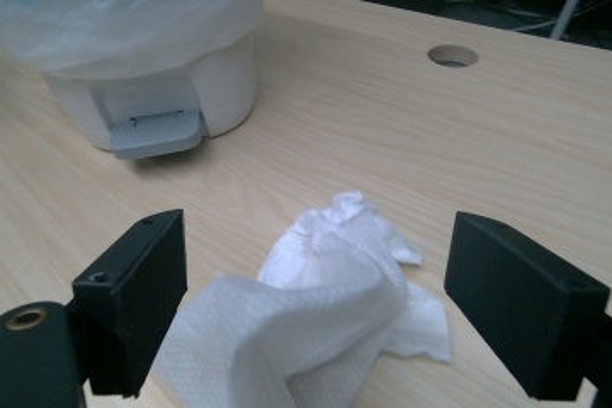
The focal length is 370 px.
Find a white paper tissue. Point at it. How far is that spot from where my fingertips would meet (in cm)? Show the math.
Where the fingertips would meet: pixel (309, 225), depth ≈ 11.2 cm
White paper tissue: pixel (276, 340), depth ≈ 14.3 cm
Ahead = object depth - fingertip depth = 14.3 - 11.2 = 3.1 cm
Right of the fingertips ≈ -1.0 cm
Down from the fingertips ≈ 4.6 cm
Distance = √(ahead² + right² + down²) = √(3.1² + (-1.0)² + 4.6²) = 5.6 cm
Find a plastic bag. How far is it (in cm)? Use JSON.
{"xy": [80, 38], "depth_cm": 20.3}
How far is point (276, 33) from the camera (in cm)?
44.6
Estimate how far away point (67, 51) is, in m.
0.208
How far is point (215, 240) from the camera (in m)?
0.241
